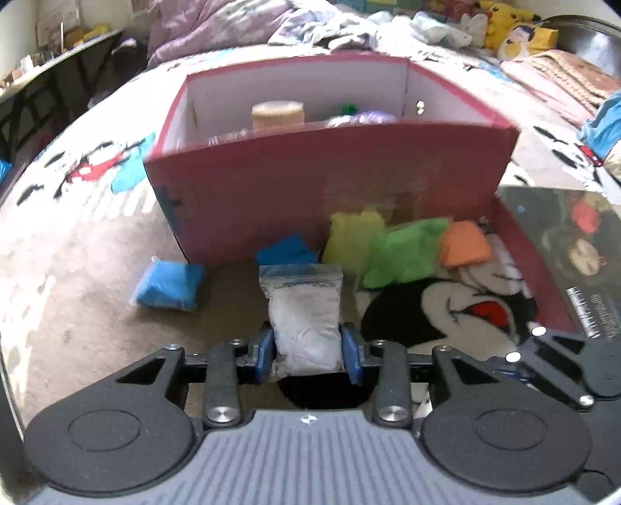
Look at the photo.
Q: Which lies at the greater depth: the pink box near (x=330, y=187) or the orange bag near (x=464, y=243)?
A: the orange bag
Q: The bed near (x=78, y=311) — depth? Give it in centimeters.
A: ~18.7 centimeters
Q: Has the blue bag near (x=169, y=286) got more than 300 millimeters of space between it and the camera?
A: nope
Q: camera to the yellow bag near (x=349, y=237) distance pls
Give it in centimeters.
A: ~19.5 centimeters
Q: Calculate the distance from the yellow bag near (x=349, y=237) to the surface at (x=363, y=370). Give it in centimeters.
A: ~11.5 centimeters
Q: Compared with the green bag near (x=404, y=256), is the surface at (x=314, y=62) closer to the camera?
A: nope
